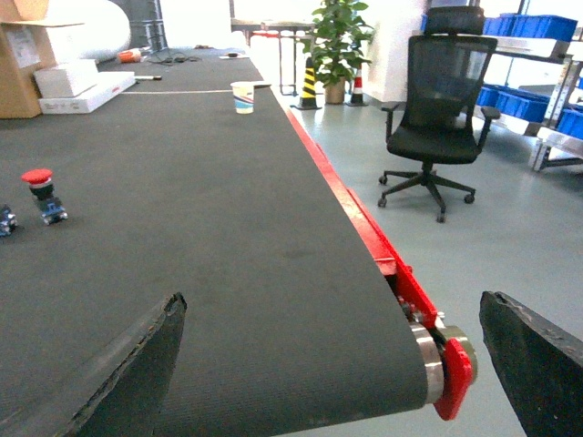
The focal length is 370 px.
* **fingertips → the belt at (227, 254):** 0.413 meters
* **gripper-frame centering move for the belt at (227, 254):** left 0.110 meters; down 0.214 meters
